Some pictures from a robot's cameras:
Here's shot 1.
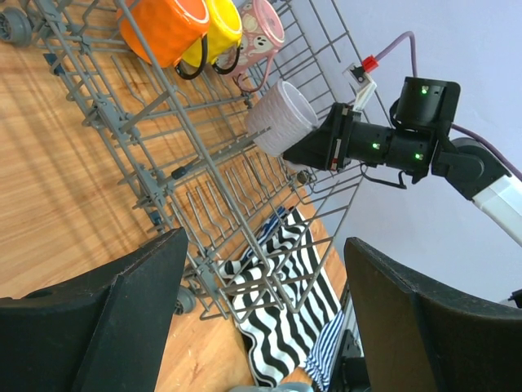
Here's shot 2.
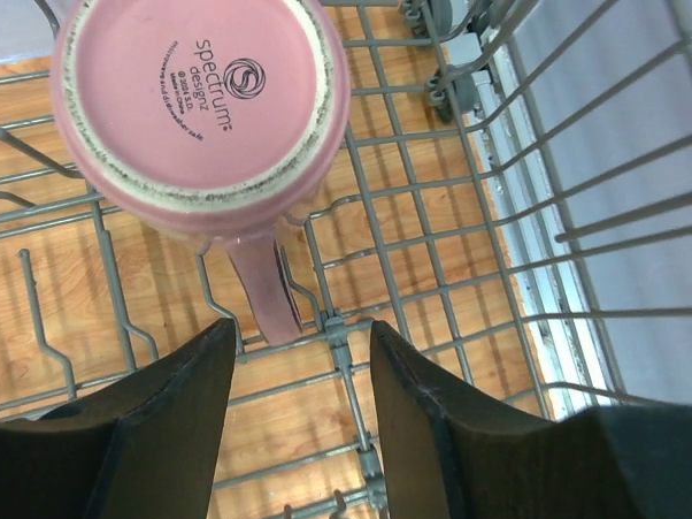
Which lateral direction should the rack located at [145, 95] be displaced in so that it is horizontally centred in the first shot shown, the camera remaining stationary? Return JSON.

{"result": "right"}

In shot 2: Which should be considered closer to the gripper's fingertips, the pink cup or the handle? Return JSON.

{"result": "handle"}

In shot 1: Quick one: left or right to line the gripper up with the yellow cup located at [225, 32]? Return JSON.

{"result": "left"}

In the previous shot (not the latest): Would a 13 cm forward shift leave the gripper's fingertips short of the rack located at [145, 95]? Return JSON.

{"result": true}

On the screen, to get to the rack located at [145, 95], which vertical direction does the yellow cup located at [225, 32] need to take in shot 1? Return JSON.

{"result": "down"}

